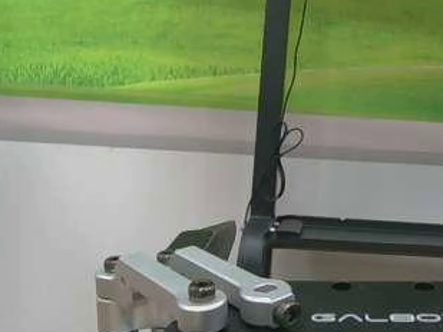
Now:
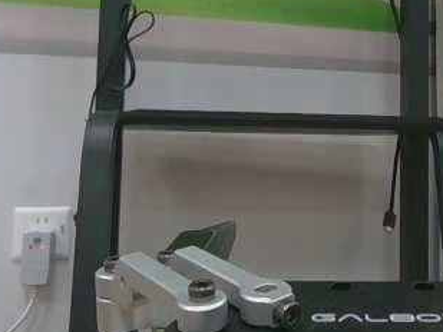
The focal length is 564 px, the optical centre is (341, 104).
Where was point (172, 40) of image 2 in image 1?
[322, 139]
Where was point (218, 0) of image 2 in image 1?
[365, 100]
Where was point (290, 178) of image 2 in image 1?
[429, 274]
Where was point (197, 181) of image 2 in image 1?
[340, 272]
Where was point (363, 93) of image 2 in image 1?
out of view
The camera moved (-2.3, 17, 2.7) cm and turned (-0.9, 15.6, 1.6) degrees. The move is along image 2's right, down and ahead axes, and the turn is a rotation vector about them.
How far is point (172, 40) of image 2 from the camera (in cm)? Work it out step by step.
Match in image 1: (322, 139)
Lens distortion: small
Corrected for the turn = (322, 139) rotated by (0.9, -15.6, -1.6) degrees = (164, 134)
Parallax in y = 134 − 40 = 94 px
Pixels from centre = 134 − 104 = 30 px
Depth = (focal length × move down − pixels from centre × move ahead) ÷ parallax = (564 × 17 − 30 × 2.7) ÷ 94 = (9588 − 81) ÷ 94 = 9507 ÷ 94 = 101.1 cm
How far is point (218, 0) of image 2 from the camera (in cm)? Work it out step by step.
Match in image 1: (365, 100)
Lens distortion: small
Corrected for the turn = (365, 100) rotated by (0.9, -15.6, -1.6) degrees = (209, 92)
Parallax in y = 92 − 0 = 92 px
Pixels from centre = 92 − 104 = -12 px
Depth = (focal length × move down − pixels from centre × move ahead) ÷ parallax = (564 × 17 − (-12) × 2.7) ÷ 92 = (9588 − (-32.4)) ÷ 92 = 9620.4 ÷ 92 = 104.6 cm
